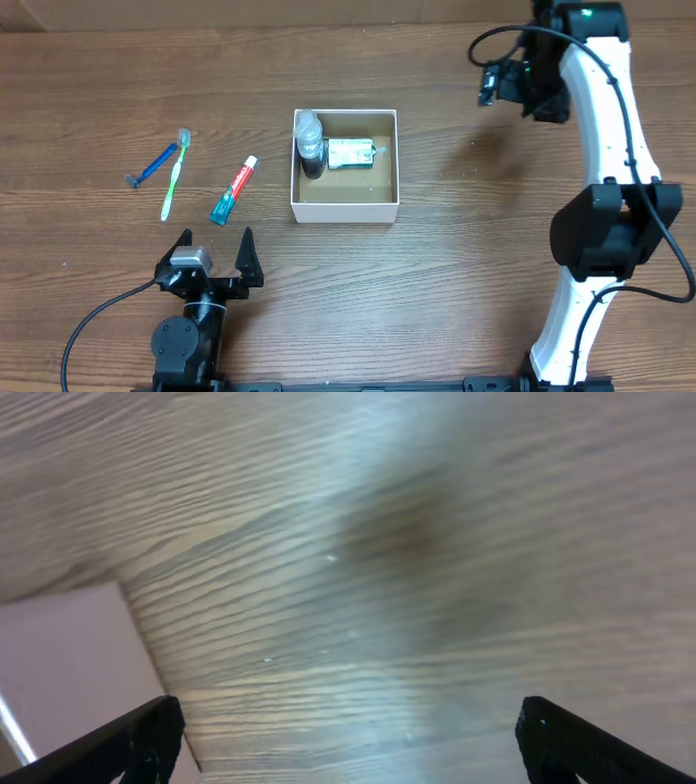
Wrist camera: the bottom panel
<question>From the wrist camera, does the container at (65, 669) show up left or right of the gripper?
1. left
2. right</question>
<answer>1</answer>
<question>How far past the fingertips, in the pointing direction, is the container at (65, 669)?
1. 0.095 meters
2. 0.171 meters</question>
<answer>1</answer>
